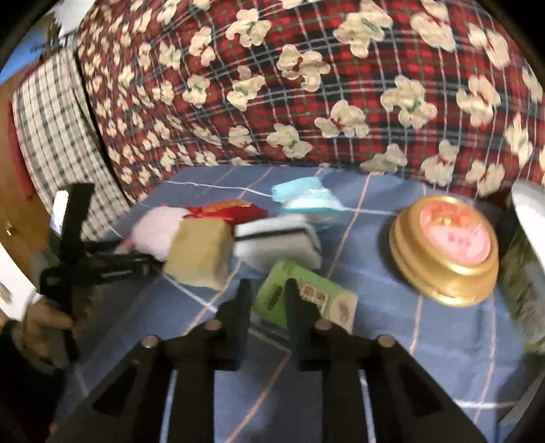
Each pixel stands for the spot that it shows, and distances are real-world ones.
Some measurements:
line length pixel 312,352 to pixel 169,81: 48.6 cm
depth to pixel 98,163: 62.8 cm
pixel 204,143 z distance from camera: 44.3 cm
pixel 169,81 distance to camera: 31.2 cm
